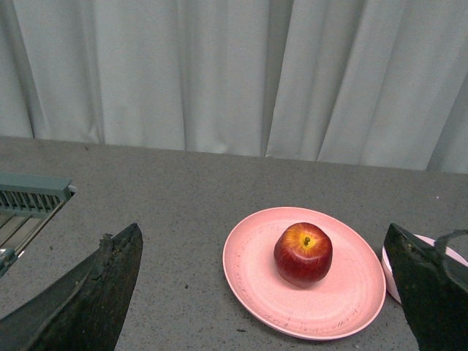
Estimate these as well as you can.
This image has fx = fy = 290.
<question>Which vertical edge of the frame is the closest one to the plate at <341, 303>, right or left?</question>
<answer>right</answer>
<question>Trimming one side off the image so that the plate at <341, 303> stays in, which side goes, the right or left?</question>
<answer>left</answer>
